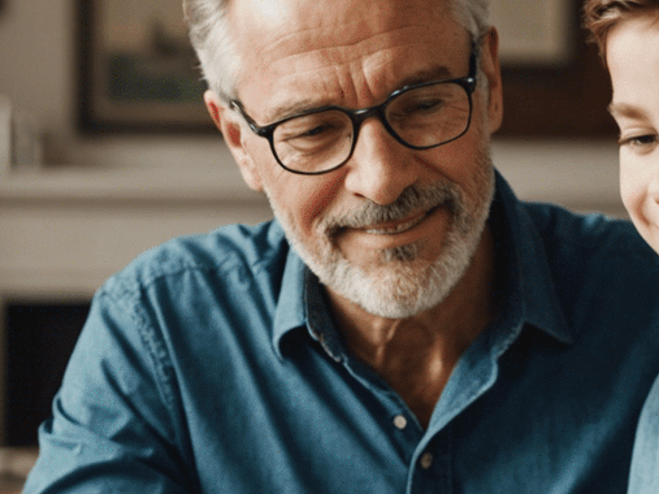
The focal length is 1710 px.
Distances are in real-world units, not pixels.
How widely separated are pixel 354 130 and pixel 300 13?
11 cm

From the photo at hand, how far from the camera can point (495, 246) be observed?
5.31 ft

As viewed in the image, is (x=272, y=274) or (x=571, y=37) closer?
(x=272, y=274)

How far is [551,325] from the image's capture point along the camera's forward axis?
1521 mm

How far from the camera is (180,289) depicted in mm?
1574

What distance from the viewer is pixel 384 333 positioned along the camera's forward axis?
1.56m

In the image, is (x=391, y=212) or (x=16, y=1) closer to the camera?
(x=391, y=212)

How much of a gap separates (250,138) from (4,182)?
4528 mm

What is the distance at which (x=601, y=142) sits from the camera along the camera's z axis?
6216mm

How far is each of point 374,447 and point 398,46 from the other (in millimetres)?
353

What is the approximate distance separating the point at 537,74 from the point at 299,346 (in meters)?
4.77

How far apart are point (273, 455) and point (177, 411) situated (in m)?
0.09

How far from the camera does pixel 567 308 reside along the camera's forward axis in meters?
1.57

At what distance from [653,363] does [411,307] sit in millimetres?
238

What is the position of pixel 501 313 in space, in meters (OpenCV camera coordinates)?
(0.15, 0.06, 1.53)

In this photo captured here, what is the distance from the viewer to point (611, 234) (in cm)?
164

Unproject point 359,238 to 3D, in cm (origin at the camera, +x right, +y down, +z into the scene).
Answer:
(3, -1, 145)

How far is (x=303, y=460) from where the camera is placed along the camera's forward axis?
1.51 metres

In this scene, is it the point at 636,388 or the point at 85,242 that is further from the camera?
the point at 85,242

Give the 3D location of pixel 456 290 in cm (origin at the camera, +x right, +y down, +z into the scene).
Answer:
(12, 4, 154)

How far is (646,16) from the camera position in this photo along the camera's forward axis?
1.16 metres
